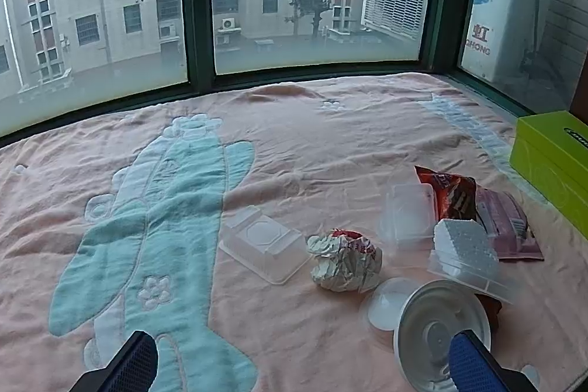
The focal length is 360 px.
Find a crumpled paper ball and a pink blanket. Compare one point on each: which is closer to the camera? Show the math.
Crumpled paper ball: at (345, 260), depth ≈ 30.4 cm
Pink blanket: at (277, 140), depth ≈ 53.3 cm
Depths: 30.4 < 53.3
Answer: crumpled paper ball
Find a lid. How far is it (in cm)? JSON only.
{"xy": [441, 339], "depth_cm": 26.2}
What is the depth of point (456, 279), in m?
0.277
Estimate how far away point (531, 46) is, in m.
0.893
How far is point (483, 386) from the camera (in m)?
0.086
